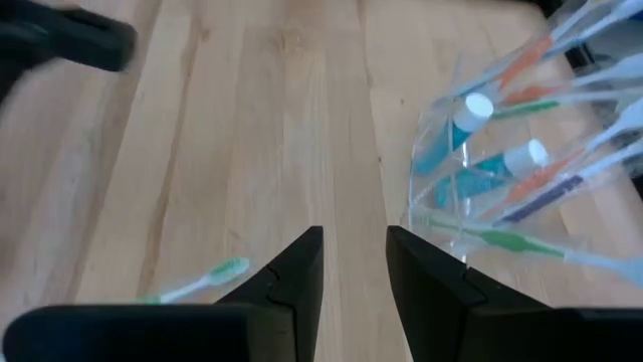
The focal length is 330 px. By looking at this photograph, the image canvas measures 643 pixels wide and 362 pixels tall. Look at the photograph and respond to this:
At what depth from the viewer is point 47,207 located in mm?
243

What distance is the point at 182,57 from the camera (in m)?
0.333

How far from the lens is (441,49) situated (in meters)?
0.412

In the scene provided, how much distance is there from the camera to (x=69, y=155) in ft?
0.869

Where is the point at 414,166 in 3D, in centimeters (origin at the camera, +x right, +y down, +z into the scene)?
(9.0, -1.6, 31.9)

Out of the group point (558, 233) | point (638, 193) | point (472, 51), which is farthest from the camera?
point (472, 51)

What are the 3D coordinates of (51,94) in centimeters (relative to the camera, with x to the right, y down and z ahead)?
(-24.5, -8.0, 28.8)

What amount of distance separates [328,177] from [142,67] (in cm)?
21.6

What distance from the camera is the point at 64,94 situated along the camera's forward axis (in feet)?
0.953

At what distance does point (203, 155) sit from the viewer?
286 millimetres

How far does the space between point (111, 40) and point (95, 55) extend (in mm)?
11

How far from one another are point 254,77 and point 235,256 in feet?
0.618

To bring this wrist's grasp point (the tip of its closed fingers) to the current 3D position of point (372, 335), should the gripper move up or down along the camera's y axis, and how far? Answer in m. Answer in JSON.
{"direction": "down", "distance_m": 0.096}

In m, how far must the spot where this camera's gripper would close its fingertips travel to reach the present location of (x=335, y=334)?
0.159

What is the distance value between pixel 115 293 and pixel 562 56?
591 millimetres

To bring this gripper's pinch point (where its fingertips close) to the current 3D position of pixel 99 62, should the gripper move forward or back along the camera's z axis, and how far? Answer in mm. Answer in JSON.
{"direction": "forward", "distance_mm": 55}

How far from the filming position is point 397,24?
42.0cm

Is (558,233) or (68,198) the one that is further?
(558,233)

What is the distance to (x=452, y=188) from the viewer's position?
0.926 ft

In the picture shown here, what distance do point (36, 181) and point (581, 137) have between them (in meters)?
0.551

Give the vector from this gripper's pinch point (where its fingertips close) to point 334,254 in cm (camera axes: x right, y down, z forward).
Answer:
(-0.2, 4.1, 15.6)

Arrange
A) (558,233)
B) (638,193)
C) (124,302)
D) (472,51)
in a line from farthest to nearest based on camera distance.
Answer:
1. (472,51)
2. (638,193)
3. (558,233)
4. (124,302)

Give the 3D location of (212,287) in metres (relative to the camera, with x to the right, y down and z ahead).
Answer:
(-0.082, 0.077, 0.237)

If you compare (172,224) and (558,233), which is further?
(558,233)

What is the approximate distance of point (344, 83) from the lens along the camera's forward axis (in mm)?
356

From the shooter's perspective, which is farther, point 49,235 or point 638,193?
point 638,193
